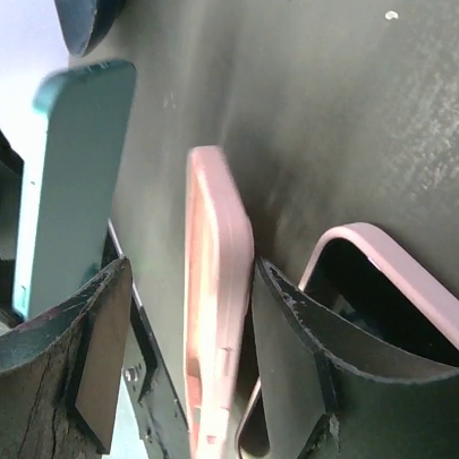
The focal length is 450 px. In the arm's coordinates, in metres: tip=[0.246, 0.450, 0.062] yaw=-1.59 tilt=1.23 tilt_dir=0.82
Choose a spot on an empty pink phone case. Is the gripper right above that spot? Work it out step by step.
Empty pink phone case: pixel (220, 272)
Spot straight below the gripper: (299, 251)
Error right in the image: about 0.022 m (measured in the arm's xy plane; from this camera angle, the point appears left of the landing spot)
Error up in the image: about 0.005 m (measured in the arm's xy plane; from this camera angle, the point appears below the landing spot)
Image right, in the arm's axes = (cos(yaw), sin(yaw)) = (cos(-1.59), sin(-1.59)) = (-0.019, -1.000)
Image up, in the arm's axes = (-sin(yaw), cos(yaw)) = (1.000, -0.019)
Move = error right * image right + error up * image up = 0.022 * (-0.019, -1.000) + 0.005 * (1.000, -0.019) = (0.005, -0.022) m
Goal = tip + move = (0.246, 0.450) + (0.005, -0.022) = (0.251, 0.428) m
Length of the move = sqrt(0.005^2 + (-0.022)^2) = 0.023 m
Lined up (within 0.02 m)? 0.023 >= 0.02, so no
